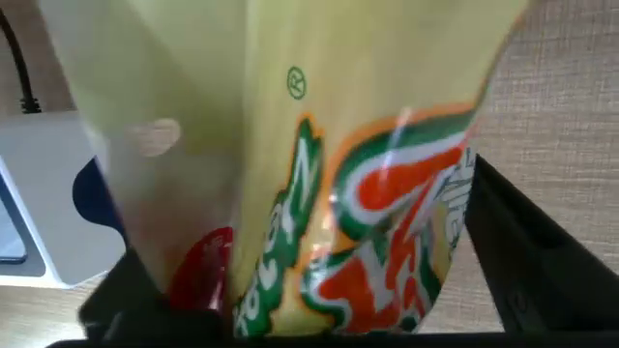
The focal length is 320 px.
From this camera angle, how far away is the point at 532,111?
0.464 feet

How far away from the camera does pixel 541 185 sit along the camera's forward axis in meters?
0.147

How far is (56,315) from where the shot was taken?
24.9 centimetres

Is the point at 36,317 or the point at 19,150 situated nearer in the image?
the point at 19,150

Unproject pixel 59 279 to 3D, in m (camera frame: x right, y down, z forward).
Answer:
(-0.140, 0.060, 0.176)

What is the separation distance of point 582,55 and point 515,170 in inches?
2.13

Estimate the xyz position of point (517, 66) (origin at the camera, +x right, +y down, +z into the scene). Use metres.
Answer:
(0.093, -0.048, 0.140)

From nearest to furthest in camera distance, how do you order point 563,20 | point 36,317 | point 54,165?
point 563,20 < point 54,165 < point 36,317

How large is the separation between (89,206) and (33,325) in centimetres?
15.3

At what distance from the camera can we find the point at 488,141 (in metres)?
0.148

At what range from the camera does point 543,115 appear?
14.1 centimetres

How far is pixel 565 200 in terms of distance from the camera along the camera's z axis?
0.145m

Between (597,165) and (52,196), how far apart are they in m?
0.275

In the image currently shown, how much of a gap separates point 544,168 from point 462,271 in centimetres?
6.3

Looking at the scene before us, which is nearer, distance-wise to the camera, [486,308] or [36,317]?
[486,308]

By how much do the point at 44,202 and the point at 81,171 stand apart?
0.027 metres

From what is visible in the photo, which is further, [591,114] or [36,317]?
[36,317]

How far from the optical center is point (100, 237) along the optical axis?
0.199 meters

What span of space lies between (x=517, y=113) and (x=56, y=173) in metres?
0.242

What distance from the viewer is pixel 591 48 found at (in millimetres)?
132

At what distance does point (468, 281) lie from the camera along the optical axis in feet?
0.538

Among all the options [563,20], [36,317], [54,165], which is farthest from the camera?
[36,317]

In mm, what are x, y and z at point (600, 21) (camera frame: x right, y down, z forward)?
(119, -62, 130)
